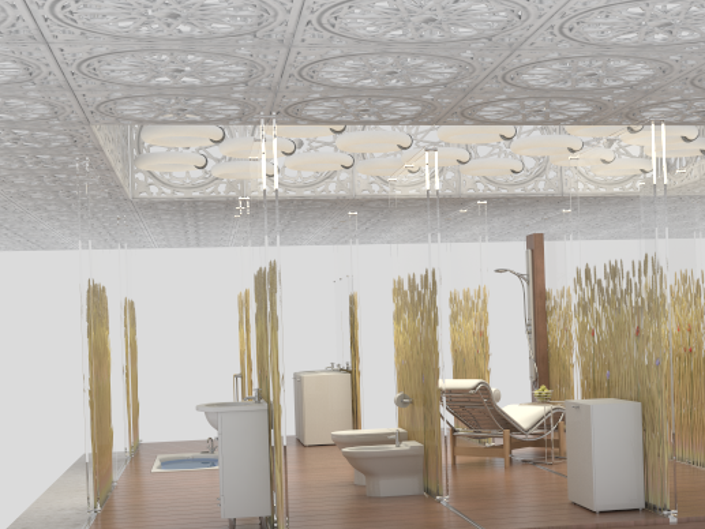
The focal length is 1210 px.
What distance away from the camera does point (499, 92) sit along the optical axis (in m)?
7.86

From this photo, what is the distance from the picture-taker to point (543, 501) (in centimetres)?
858

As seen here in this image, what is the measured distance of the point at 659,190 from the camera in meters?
7.81

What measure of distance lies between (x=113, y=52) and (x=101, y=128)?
3.31 metres

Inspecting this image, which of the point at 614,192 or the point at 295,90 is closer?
the point at 295,90

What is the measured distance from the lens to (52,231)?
55.9 ft

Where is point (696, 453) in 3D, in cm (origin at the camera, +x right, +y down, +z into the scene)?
(296, 162, 1016)

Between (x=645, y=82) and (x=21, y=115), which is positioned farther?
(x=21, y=115)

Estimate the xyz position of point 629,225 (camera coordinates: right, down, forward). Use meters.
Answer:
(1.90, -0.27, 8.19)

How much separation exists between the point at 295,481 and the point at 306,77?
4271mm

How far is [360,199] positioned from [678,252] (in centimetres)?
455

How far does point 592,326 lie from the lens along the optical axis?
9.01 meters

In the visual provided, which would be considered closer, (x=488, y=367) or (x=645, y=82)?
(x=645, y=82)

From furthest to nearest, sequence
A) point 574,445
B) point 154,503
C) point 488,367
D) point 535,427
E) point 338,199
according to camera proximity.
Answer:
point 338,199 > point 488,367 > point 535,427 > point 154,503 > point 574,445

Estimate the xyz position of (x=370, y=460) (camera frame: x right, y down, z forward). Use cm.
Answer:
(14, 149, 916)

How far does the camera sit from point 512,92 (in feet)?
25.8

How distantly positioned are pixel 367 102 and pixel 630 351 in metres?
2.46

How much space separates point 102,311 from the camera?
32.4 feet

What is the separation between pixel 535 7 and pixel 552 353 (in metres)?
9.07

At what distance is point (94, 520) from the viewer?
8651 mm

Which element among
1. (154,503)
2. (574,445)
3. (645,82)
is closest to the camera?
(645,82)

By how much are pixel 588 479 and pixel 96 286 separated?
3.96 m

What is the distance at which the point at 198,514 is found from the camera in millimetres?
8680
